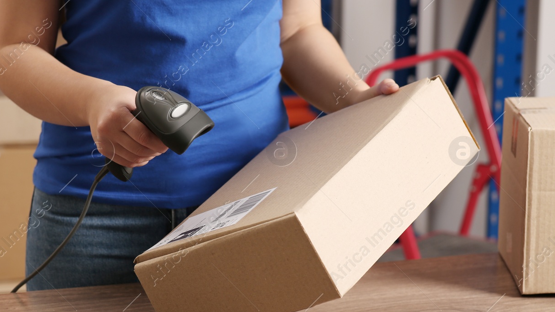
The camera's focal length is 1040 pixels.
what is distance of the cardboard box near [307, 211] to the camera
971 mm.

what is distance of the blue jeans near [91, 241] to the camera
1258 mm.

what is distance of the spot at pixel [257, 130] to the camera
1283 mm.

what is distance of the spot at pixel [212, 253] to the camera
1021 mm.

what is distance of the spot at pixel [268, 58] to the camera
1278 mm.

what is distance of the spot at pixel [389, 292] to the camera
1252 mm.

